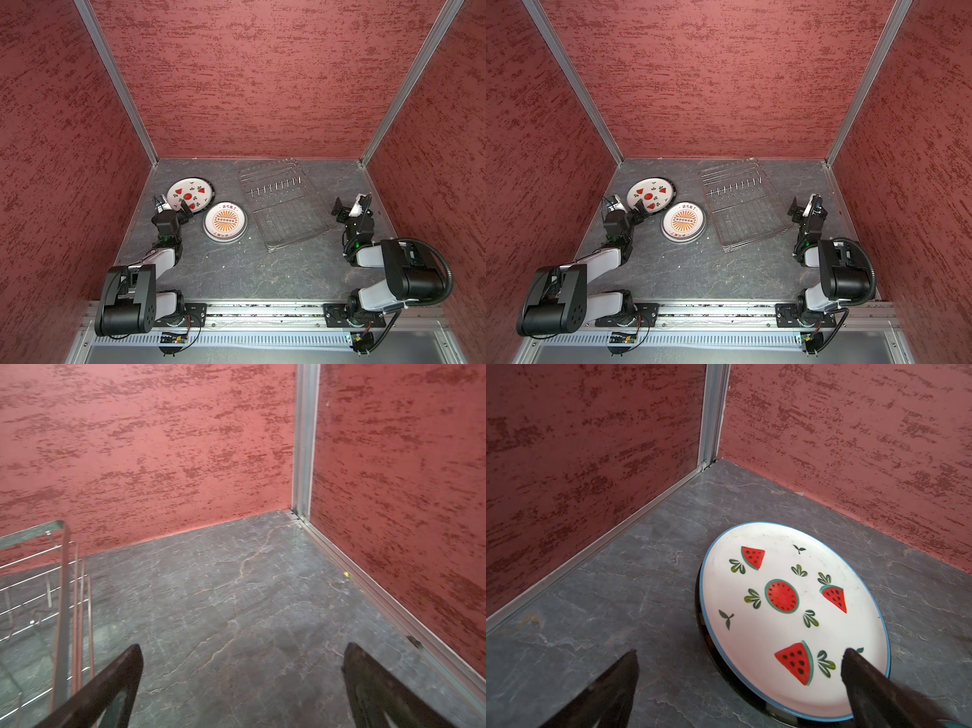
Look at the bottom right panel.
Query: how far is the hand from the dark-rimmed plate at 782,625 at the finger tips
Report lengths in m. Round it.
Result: From the end effector fingertips to the dark-rimmed plate at 782,625 it is 0.12 m.
